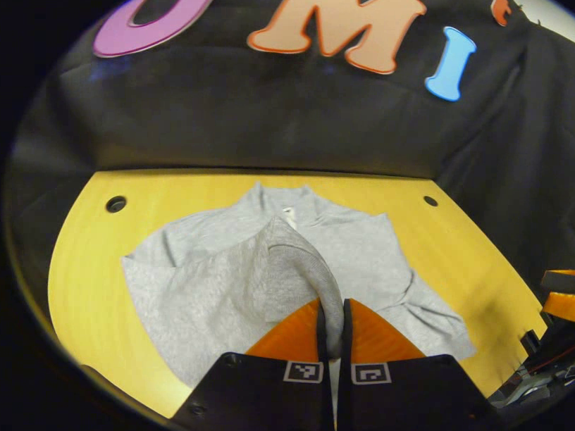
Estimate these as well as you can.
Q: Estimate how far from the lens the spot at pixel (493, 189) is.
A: It's roughly 490 millimeters from the lens.
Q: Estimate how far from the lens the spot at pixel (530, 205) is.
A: It's roughly 359 millimeters from the lens.
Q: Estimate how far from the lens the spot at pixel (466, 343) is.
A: It's roughly 226 millimeters from the lens.
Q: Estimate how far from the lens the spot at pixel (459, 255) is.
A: It's roughly 407 millimeters from the lens.
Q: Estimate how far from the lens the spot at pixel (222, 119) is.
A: It's roughly 396 millimeters from the lens.
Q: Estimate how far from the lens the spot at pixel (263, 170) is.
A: It's roughly 535 millimeters from the lens.
